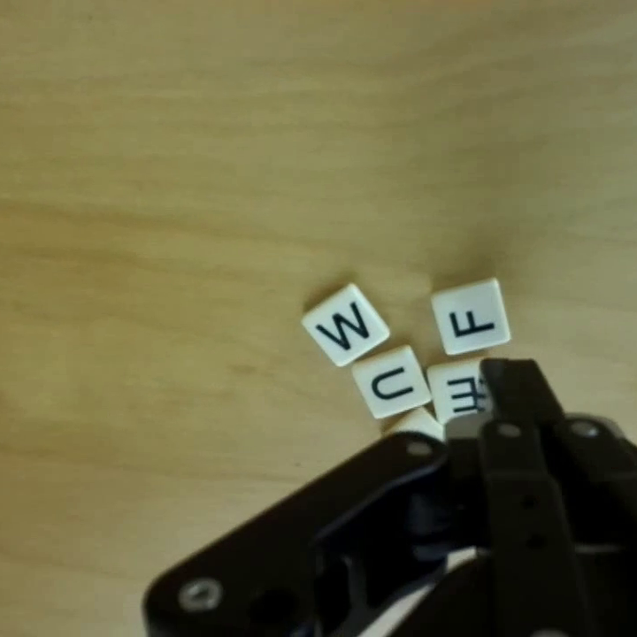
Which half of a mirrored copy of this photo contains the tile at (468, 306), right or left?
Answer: Left.
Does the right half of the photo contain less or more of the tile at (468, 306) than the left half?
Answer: More.
